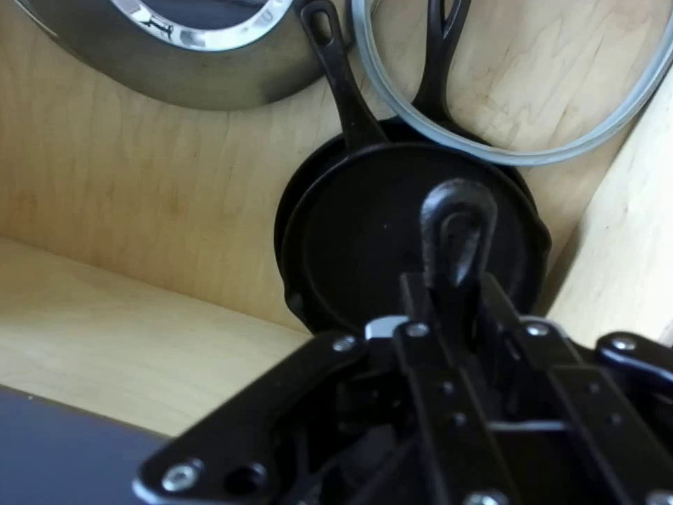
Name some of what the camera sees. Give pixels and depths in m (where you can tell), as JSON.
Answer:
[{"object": "steel lid", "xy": [235, 85], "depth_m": 0.451}, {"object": "grey ring", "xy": [549, 156]}, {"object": "open drawer", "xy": [129, 169], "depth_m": 0.539}]

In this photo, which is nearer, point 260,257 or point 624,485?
point 624,485

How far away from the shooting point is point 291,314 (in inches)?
23.24

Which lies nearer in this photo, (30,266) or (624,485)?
(624,485)

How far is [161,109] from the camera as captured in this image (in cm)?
50.5

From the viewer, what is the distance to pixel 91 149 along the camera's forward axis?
53.5cm

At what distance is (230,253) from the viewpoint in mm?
565

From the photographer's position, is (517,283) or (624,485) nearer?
(624,485)

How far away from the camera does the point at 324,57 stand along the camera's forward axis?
403 mm

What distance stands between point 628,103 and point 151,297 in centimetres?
51.4

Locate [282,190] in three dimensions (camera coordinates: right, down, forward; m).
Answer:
(-0.054, -0.063, 0.523)

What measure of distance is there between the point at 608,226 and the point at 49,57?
21.10 inches

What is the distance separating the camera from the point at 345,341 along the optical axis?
11.9cm

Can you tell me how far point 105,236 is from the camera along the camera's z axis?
579mm

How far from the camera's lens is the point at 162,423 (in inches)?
17.56

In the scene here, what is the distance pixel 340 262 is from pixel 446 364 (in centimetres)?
42.6

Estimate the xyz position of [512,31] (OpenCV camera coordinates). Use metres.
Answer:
(0.151, -0.190, 0.437)

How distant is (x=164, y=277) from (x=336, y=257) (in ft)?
0.678
